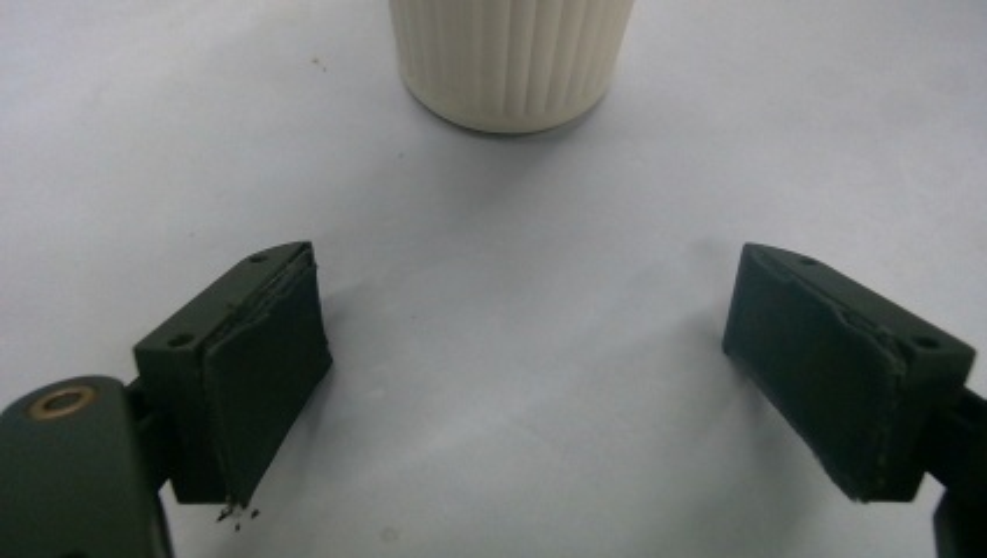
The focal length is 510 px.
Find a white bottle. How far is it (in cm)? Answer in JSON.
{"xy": [508, 61], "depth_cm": 10.4}
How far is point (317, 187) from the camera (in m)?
0.12
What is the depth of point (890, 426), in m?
0.06
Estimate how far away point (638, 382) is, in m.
0.10
